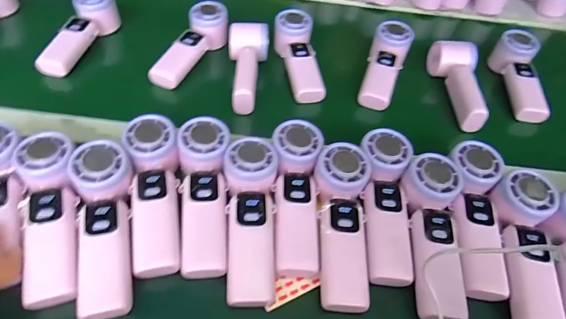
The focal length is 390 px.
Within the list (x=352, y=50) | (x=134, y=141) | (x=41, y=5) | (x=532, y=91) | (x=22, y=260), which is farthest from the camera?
(x=352, y=50)

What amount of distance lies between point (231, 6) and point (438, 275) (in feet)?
2.46

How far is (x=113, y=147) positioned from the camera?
15.46 inches

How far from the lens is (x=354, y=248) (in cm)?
38.1

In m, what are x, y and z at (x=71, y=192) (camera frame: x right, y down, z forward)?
(-0.207, 0.032, 0.376)

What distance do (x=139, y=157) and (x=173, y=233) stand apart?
88 millimetres

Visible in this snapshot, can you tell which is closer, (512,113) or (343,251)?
(343,251)

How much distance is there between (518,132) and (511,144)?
1.258 ft

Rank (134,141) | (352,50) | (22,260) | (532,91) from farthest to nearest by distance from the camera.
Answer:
(352,50) > (532,91) > (134,141) > (22,260)

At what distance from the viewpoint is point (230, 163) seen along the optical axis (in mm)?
400

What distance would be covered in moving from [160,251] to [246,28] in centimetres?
35.9

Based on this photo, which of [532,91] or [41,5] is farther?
[41,5]

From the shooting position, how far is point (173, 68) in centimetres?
54.4

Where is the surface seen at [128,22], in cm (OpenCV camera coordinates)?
(-34.4, -30.4, 85.1)

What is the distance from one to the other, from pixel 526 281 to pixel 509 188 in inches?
3.70

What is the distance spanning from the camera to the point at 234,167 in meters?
0.40

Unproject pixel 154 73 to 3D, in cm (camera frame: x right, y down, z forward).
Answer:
(-18.0, -11.9, 53.6)

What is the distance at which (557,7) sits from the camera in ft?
2.69

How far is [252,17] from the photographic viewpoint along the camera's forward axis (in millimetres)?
907

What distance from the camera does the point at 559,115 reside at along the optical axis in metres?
0.82

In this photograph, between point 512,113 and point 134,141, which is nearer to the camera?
point 134,141

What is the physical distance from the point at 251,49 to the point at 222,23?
9.3cm

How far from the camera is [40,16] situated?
2.562ft
